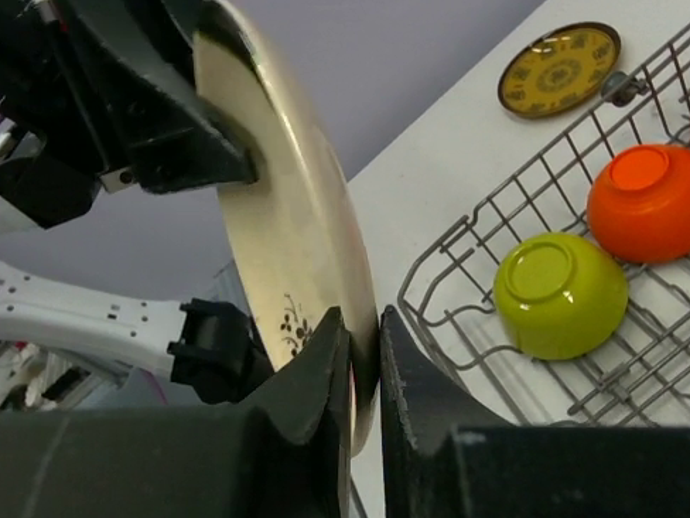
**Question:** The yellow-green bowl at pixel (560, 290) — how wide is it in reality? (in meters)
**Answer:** 0.103 m

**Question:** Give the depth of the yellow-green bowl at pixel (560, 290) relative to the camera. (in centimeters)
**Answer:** 43.4 cm

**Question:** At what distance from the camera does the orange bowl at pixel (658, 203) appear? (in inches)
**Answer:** 17.0 in

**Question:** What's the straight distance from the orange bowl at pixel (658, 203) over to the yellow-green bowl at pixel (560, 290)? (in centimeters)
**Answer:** 10.3 cm

